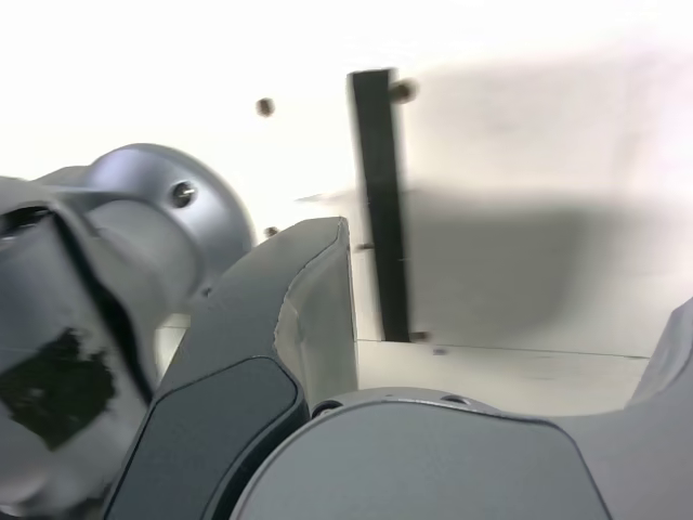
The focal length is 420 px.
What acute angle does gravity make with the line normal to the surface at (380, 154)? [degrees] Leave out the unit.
1

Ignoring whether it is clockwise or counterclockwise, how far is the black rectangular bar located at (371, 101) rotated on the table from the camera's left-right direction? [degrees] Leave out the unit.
82

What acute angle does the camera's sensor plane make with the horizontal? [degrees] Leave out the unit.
34

